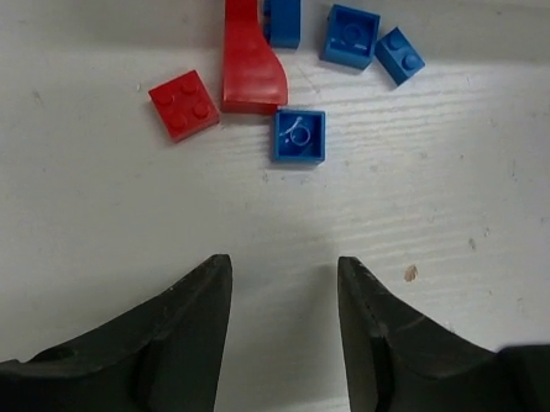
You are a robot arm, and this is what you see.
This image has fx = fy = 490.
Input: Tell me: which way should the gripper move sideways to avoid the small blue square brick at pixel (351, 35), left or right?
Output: left
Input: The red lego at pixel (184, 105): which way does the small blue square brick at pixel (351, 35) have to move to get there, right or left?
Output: left
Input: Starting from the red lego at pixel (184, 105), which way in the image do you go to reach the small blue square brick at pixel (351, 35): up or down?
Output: up
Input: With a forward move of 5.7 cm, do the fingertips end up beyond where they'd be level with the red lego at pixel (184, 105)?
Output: yes
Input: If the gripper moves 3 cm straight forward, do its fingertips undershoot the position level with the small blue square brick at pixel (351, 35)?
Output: yes
